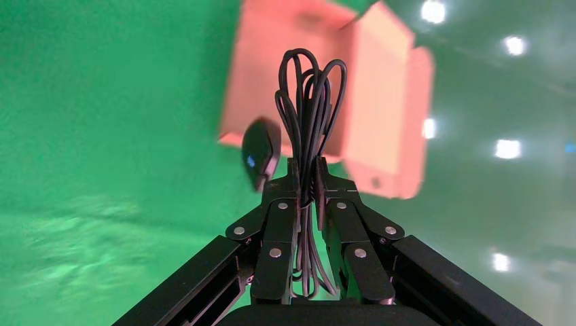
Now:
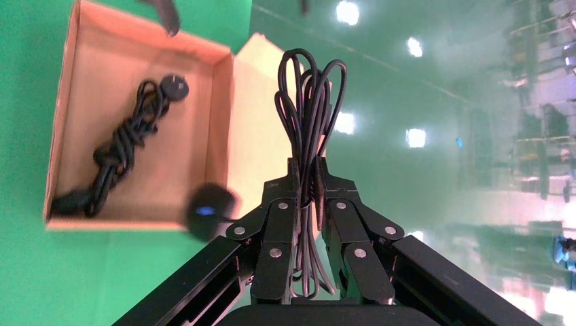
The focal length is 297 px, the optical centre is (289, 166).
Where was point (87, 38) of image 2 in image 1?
[248, 4]
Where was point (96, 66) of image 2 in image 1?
[253, 27]
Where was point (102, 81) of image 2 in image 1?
[256, 39]
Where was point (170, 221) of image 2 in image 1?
hidden
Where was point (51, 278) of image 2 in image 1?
[215, 187]
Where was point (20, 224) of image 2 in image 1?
[199, 143]
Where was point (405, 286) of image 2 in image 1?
on the gripper
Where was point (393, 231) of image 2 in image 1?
on the gripper
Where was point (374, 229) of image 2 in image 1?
on the gripper
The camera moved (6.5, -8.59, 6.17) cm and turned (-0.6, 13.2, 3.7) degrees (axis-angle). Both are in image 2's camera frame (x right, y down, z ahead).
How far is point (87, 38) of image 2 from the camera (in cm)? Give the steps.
Match in image 1: (248, 4)
Lens distortion: small
With the camera's turn undone = (248, 4) rotated by (0.6, -13.2, -3.7) degrees = (163, -5)
Disparity in x = 163 − 87 = 76 px
Pixels from centre = 163 − 289 = -126 px
Depth = (focal length × move right − pixels from centre × move ahead) / disparity = (297 × 6.5 − (-126) × 6.17) / 76 = (1930.5 − (-777.42)) / 76 = 2707.92 / 76 = 35.6 cm
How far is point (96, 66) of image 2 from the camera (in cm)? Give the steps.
Match in image 1: (253, 27)
Lens distortion: small
With the camera's turn undone = (253, 27) rotated by (0.6, -13.2, -3.7) degrees = (170, 20)
Disparity in x = 170 − 96 = 74 px
Pixels from centre = 170 − 289 = -119 px
Depth = (focal length × move right − pixels from centre × move ahead) / disparity = (297 × 6.5 − (-119) × 6.17) / 74 = (1930.5 − (-734.23)) / 74 = 2664.73 / 74 = 36.0 cm
